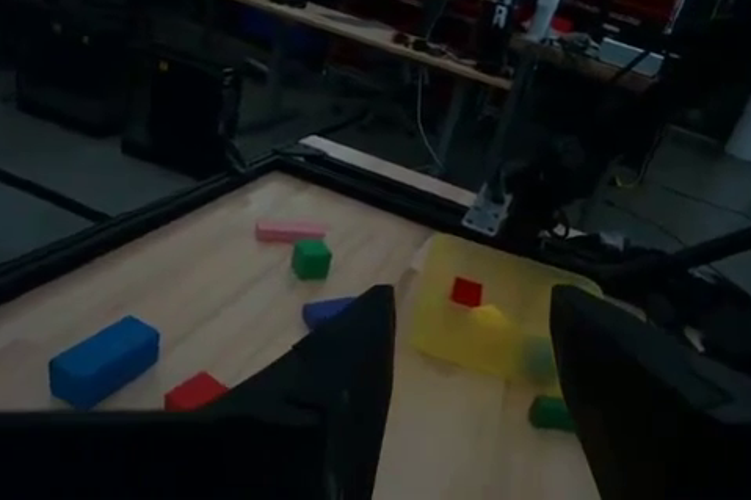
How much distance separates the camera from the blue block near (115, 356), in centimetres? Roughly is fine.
34 centimetres
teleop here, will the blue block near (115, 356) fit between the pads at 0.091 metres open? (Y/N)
Y
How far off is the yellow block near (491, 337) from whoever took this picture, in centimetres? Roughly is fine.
45 centimetres
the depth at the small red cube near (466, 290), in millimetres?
532 millimetres
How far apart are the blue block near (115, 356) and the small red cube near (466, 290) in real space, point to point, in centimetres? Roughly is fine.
32 centimetres
